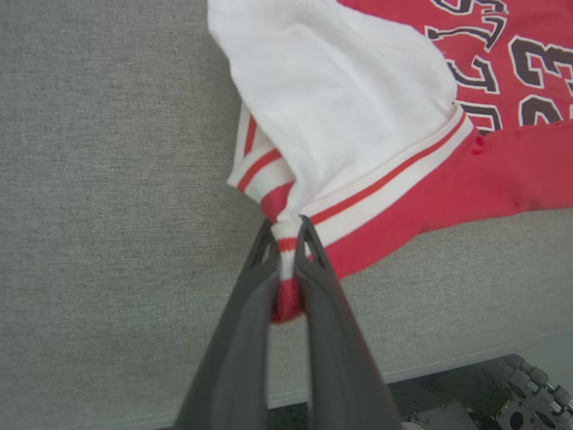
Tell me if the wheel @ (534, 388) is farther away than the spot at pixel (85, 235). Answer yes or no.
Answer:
yes
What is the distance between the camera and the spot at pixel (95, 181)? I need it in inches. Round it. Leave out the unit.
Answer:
6
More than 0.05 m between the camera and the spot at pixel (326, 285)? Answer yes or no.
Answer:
yes
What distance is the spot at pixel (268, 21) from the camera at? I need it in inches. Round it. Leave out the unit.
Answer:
5
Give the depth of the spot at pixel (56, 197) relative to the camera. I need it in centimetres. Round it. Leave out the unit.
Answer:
14
